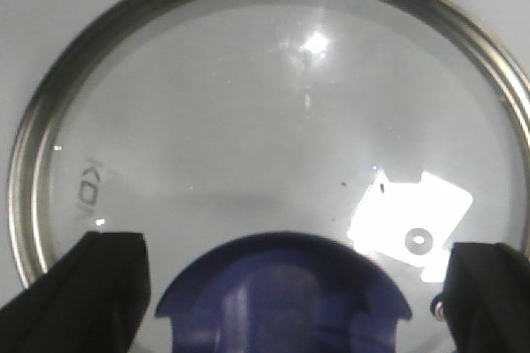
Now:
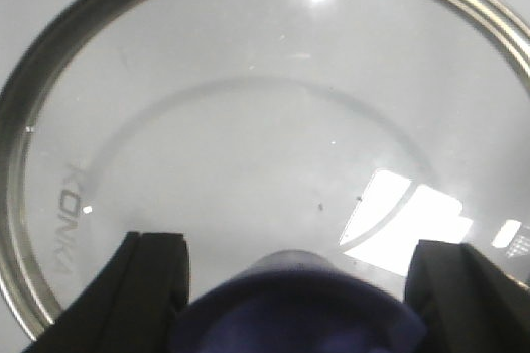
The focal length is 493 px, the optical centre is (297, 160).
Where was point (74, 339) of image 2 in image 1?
on the gripper
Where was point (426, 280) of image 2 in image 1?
on the gripper
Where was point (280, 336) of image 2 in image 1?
moved
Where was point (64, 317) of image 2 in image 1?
on the gripper
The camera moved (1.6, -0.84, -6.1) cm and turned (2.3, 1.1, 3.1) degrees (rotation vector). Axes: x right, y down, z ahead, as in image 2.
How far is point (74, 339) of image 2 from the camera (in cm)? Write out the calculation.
Match in image 1: it moves with the camera, so can't triangulate
Estimated depth ≈ 7.5 cm
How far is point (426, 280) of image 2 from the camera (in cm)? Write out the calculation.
Match in image 1: it moves with the camera, so can't triangulate
Estimated depth ≈ 10.0 cm
